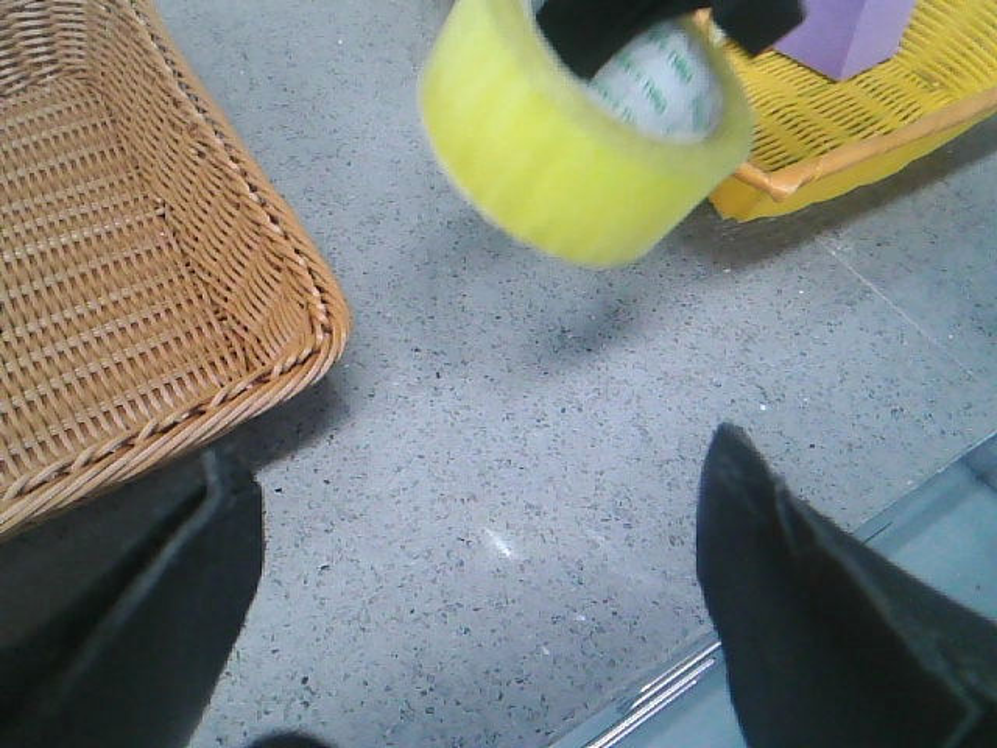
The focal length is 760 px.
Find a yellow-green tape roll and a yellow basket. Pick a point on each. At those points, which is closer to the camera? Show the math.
Yellow-green tape roll: at (589, 190), depth ≈ 23.8 cm
Yellow basket: at (905, 102), depth ≈ 50.2 cm
Depths: 23.8 < 50.2
Closer to the camera: yellow-green tape roll
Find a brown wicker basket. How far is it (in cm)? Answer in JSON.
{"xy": [172, 304], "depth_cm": 35.9}
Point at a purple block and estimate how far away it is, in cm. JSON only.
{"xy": [846, 38], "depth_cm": 48.6}
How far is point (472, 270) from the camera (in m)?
0.407
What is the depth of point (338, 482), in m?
0.327
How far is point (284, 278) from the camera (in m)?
0.320
